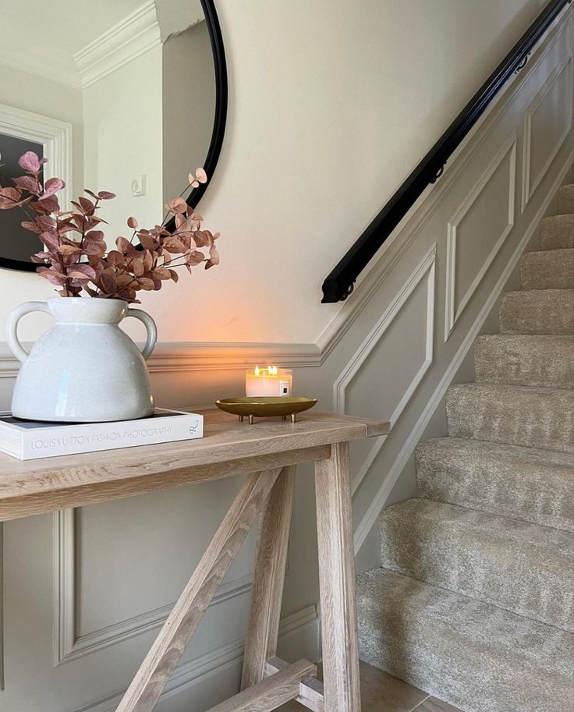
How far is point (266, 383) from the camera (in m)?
1.199
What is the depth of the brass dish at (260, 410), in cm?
110.3
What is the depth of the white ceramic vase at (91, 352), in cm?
85.9
